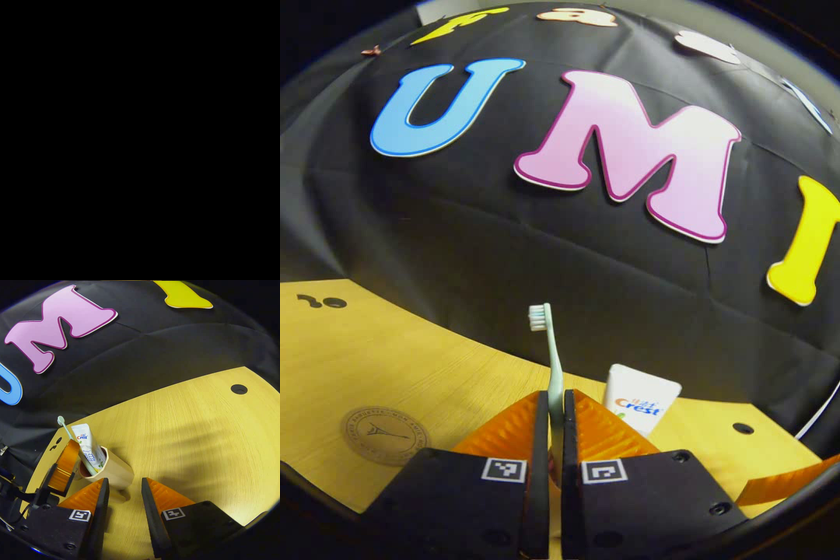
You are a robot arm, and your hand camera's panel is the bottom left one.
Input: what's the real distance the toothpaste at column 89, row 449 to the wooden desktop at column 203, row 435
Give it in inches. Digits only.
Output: 9.2
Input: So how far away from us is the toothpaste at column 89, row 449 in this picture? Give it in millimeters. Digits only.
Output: 191
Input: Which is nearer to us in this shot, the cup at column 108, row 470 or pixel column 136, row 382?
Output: cup at column 108, row 470
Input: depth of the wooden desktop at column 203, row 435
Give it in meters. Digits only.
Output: 0.247
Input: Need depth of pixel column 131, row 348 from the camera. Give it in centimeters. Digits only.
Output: 31.7
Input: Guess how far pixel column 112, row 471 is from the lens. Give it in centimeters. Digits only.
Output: 20.5
